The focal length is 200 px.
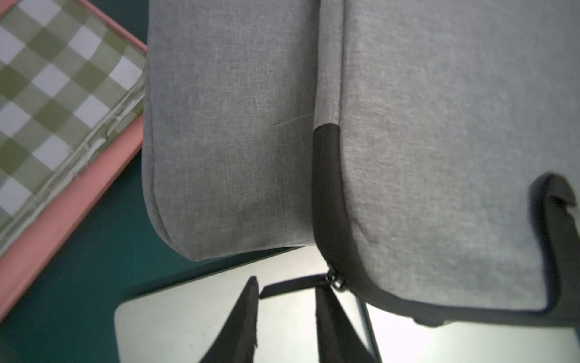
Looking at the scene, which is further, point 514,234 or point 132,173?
point 132,173

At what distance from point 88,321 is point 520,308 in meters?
0.292

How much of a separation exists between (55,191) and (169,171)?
0.147 meters

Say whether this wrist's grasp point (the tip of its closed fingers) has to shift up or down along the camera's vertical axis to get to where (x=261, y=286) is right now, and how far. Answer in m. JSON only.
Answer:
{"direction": "down", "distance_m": 0.045}

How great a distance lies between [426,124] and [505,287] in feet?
0.222

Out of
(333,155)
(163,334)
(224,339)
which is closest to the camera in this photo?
(224,339)

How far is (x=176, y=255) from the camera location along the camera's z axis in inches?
7.52

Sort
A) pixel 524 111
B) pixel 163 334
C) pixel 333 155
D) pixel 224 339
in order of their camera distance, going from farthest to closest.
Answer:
pixel 163 334 > pixel 524 111 > pixel 333 155 > pixel 224 339

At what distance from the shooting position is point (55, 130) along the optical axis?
0.187m

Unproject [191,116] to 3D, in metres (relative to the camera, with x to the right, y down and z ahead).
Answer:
(-0.061, -0.036, 0.128)

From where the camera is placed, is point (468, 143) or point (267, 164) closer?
point (468, 143)

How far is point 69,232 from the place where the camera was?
0.180 metres

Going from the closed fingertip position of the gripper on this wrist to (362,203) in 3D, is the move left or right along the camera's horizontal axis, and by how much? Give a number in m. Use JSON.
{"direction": "right", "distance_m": 0.030}

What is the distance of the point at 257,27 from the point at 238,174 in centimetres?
8.6

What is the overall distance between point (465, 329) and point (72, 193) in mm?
403

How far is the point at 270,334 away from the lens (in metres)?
0.187

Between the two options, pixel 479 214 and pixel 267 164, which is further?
pixel 267 164

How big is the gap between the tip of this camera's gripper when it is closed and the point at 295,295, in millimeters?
114

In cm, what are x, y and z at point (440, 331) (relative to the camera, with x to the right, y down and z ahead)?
(15.5, 14.6, 20.5)

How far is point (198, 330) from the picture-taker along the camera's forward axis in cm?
18.1

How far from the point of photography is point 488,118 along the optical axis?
0.100 meters

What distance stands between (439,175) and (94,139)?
269mm

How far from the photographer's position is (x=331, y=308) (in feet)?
0.238

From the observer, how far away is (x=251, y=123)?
0.407ft

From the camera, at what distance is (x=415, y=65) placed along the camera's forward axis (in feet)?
0.329

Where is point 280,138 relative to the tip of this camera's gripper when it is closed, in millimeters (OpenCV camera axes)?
(-5, -73, 32)

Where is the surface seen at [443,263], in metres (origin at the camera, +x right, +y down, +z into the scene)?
(0.060, 0.031, 0.078)
